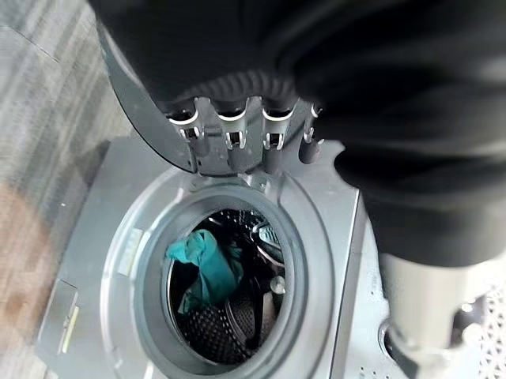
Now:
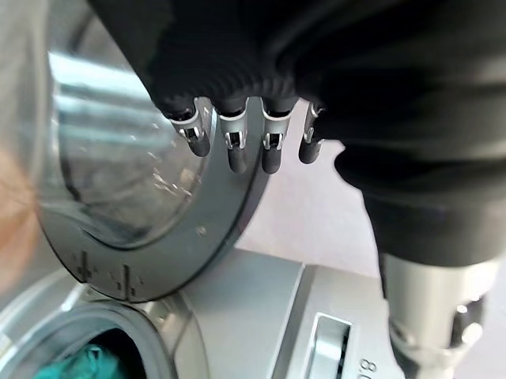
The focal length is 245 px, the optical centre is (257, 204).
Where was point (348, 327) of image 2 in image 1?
hidden
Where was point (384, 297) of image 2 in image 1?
on the gripper
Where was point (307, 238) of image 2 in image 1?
hidden
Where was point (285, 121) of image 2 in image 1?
on the gripper
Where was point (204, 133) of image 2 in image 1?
on the gripper
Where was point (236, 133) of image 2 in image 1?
on the gripper
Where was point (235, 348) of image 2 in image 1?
[326, 191]
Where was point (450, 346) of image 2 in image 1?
on the gripper
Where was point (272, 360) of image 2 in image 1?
[357, 191]
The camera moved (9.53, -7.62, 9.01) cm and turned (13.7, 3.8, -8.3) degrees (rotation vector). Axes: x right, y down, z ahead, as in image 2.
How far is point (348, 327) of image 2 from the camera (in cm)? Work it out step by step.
Match in image 1: hidden, so can't triangulate
Depth by eye ≈ 25.0 cm
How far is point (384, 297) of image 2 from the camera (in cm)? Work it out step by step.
Match in image 1: it moves with the camera, so can't triangulate
Depth by eye ≈ 8.4 cm
